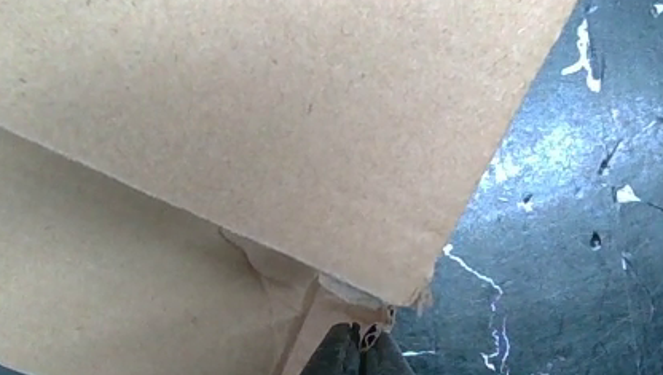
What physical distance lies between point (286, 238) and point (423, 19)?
0.04 meters

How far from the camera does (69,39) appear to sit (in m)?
0.11

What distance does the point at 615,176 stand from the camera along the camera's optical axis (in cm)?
16.4

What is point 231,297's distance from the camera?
174 mm

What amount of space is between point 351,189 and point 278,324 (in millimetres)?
69

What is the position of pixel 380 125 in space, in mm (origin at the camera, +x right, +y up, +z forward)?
(8, 10, 115)

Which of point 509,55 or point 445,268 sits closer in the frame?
point 509,55

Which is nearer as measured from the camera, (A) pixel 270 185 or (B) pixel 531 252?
(A) pixel 270 185

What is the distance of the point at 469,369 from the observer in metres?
0.17

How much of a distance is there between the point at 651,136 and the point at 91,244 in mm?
138

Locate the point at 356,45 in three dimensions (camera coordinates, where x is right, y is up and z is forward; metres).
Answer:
(0.004, 0.022, 0.113)

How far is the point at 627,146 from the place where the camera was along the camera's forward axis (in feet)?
0.54

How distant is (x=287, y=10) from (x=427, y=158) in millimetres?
33

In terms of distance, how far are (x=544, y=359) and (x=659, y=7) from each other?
89mm

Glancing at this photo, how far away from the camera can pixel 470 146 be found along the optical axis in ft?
0.38

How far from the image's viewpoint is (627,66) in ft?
0.52

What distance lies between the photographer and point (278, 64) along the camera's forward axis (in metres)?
0.11

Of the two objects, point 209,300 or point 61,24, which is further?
point 209,300

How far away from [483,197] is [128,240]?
0.09m

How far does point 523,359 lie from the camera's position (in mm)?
173

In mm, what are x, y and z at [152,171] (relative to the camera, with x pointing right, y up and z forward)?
(-29, 2, 115)
